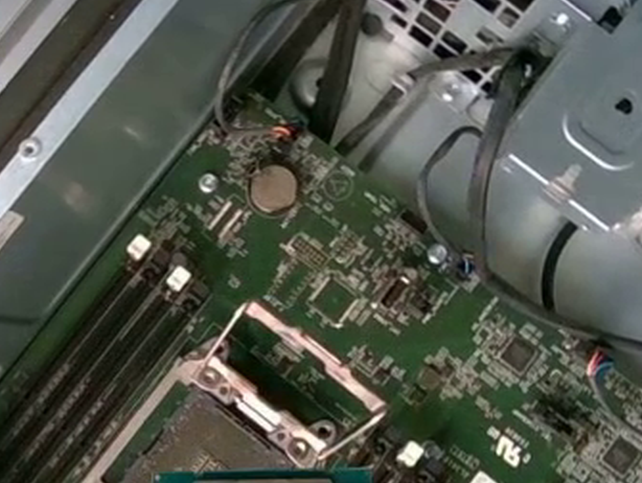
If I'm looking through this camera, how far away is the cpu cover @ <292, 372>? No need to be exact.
around 32 cm

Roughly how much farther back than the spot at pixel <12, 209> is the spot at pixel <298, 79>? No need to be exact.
around 15 cm

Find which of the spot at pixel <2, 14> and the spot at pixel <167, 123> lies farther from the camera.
the spot at pixel <2, 14>

